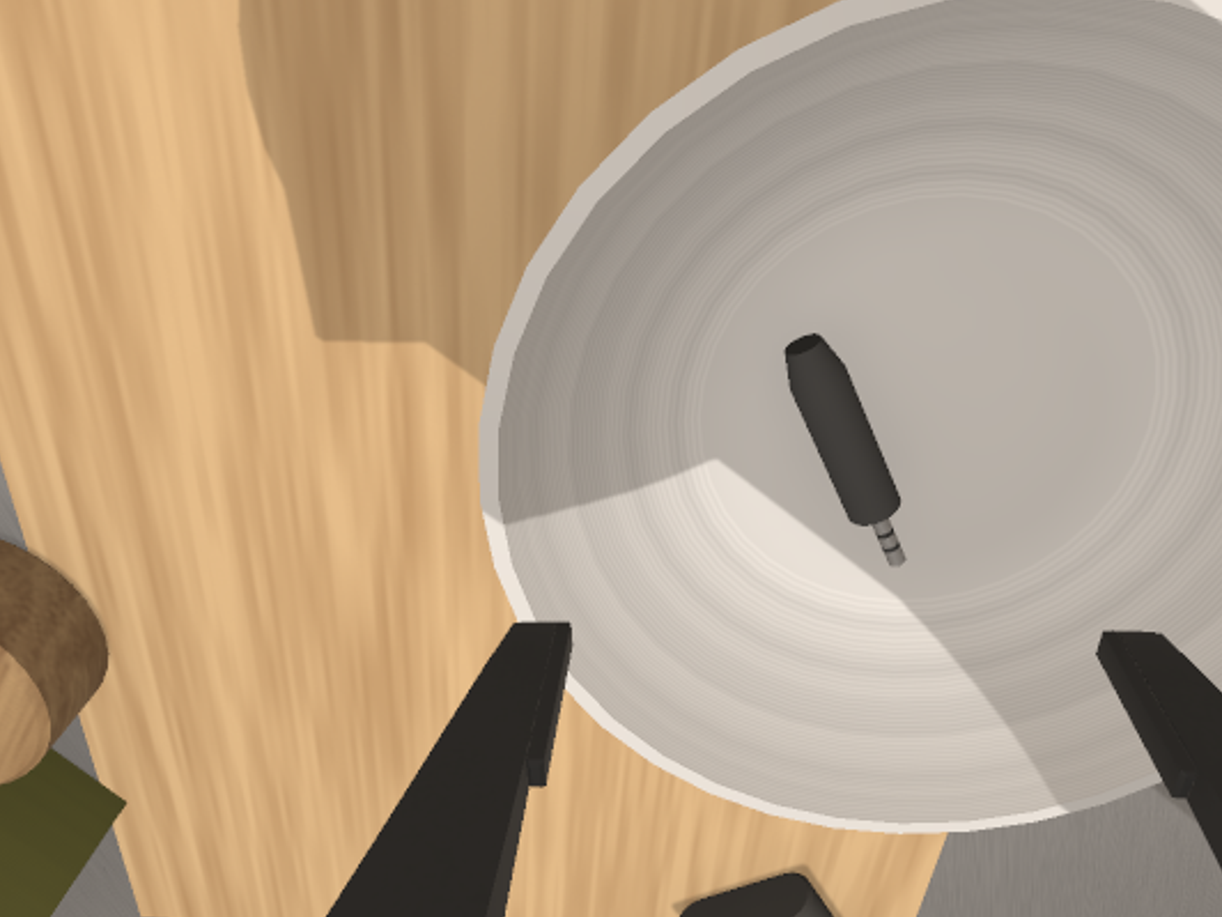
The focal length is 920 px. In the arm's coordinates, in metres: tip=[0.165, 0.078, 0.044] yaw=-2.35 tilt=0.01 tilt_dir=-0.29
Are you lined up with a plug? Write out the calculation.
Plug: at (844, 440)
Where the gripper would land: (795, 408)
Error right in the image ≈ 0.008 m
Error up in the image ≈ -0.001 m
Image right, in the arm's axes = (cos(yaw), sin(yaw)) = (cos(-2.35), sin(-2.35)) = (-0.703, -0.711)
Image up, in the arm's axes = (-sin(yaw), cos(yaw)) = (0.711, -0.703)
Move = error right · image right + error up · image up = 0.008 · (-0.703, -0.711) + (-0.001) · (0.711, -0.703) = (-0.006, -0.005) m
Goal = tip + move = (0.165, 0.078) + (-0.006, -0.005) = (0.159, 0.073) m
Distance to move = √((-0.006)² + (-0.005)²) = 0.008 m
Lined up (within 0.02 m)? 0.008 < 0.02, so yes
